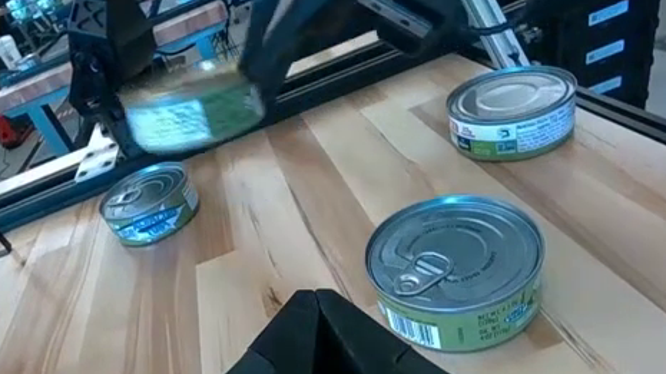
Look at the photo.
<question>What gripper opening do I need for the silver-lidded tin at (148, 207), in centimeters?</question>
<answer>about 7.7 cm</answer>
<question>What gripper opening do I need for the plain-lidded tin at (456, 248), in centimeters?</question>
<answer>about 7.8 cm</answer>
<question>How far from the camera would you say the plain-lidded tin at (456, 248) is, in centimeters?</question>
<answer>about 23.5 cm</answer>
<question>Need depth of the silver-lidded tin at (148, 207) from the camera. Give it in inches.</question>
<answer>about 15.4 in</answer>
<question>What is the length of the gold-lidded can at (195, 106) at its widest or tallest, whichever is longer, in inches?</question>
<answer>about 3.1 in</answer>
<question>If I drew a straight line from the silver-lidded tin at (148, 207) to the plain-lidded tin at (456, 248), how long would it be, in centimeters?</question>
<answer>about 25.6 cm</answer>
